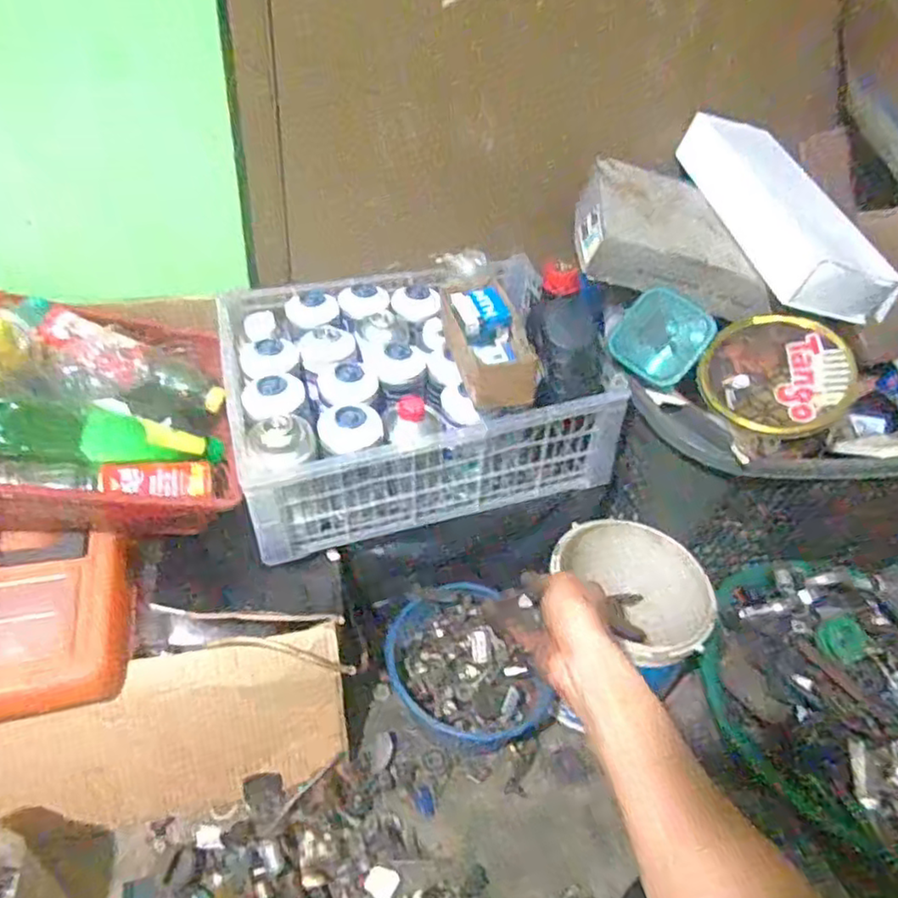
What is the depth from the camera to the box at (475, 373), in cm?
71.2
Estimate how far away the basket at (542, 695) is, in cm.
81.5
